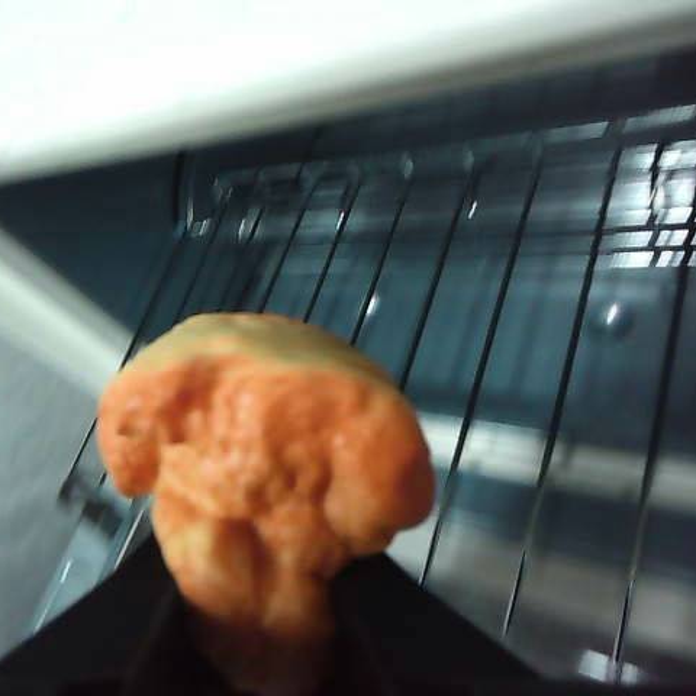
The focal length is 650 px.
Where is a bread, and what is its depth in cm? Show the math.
Position in the image: (279, 450)
Edges: (163, 549), (415, 418)
Size in pixels = sqrt((415 - 163)^2 + (549 - 418)^2) = 284 px
Real size ≈ 3.6 cm
Distance = focal length * real size / size in pixels = 650 * 3.6 / 284 = 8.2 cm
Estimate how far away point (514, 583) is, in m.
0.231
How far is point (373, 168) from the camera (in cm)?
29.6
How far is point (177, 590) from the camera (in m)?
0.084
